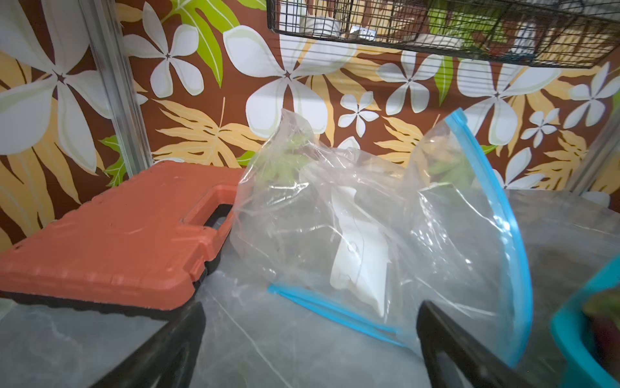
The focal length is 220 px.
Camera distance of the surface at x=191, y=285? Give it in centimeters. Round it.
Close to 22 cm.
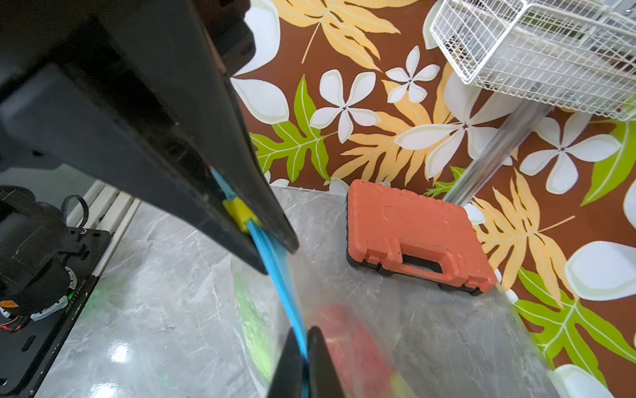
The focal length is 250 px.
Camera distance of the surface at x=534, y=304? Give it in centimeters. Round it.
Close to 50 cm.
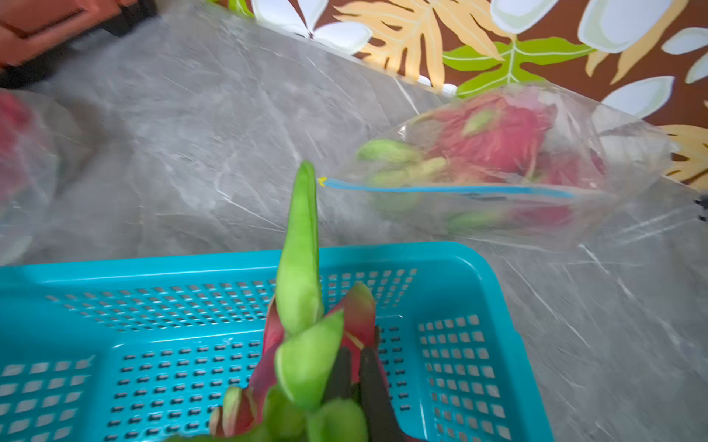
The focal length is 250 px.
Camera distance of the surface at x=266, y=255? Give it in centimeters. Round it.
Close to 17 cm.
